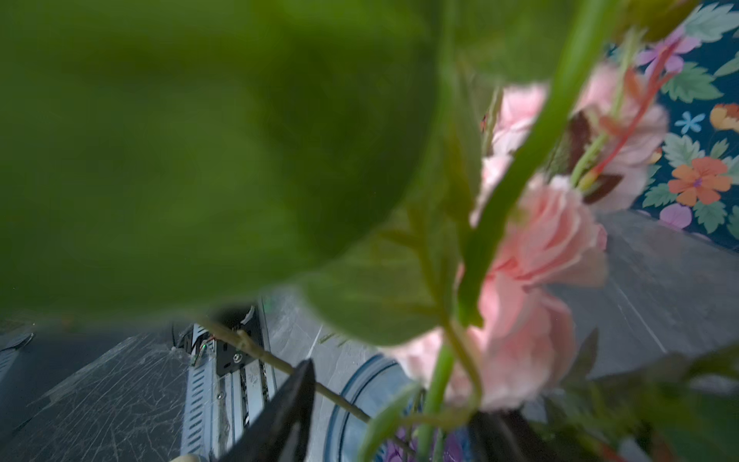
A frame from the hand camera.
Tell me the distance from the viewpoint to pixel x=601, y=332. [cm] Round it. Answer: 36 centimeters
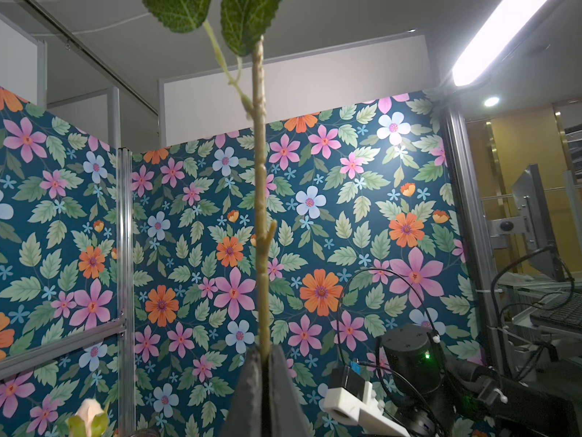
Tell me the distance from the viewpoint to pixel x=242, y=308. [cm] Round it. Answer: 71 centimeters
